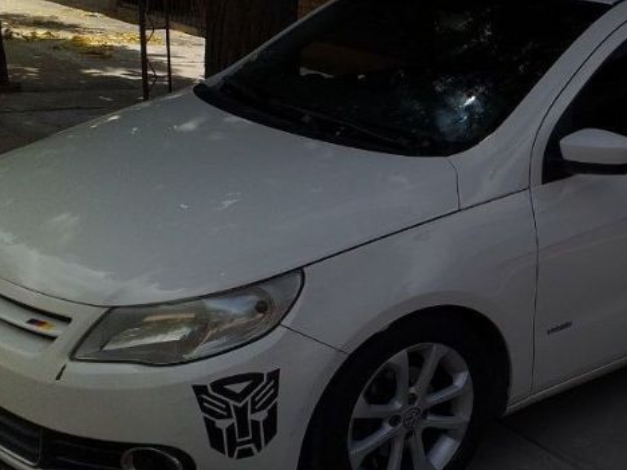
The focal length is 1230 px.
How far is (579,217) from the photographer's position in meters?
4.11

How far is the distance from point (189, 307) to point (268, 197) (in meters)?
0.54

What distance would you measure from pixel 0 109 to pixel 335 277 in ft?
23.2

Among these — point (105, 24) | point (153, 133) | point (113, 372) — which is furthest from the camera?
point (105, 24)

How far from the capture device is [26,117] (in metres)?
9.77

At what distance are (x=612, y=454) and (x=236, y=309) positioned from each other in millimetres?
1729

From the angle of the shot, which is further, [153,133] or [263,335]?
[153,133]

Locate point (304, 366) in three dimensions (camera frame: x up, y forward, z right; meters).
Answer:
(-0.37, 3.44, -0.02)

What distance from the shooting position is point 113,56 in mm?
14149

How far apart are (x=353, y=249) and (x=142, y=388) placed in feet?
2.43

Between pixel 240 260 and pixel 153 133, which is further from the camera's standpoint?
pixel 153 133

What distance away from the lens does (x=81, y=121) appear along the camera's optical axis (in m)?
9.71

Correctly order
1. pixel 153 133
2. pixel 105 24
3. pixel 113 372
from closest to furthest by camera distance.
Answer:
pixel 113 372 < pixel 153 133 < pixel 105 24

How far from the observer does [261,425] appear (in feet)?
11.3

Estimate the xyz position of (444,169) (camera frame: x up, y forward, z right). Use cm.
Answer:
(21, 392, 42)

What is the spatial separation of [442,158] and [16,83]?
26.7 feet

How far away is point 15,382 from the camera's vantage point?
3513 mm

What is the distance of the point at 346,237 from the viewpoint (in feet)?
11.9

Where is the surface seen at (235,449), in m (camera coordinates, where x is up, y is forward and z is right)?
(-0.60, 3.45, -0.22)

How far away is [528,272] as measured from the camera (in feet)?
13.0

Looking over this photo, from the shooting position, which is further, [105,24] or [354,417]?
[105,24]

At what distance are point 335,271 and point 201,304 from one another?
41 centimetres

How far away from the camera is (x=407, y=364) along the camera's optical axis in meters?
3.73
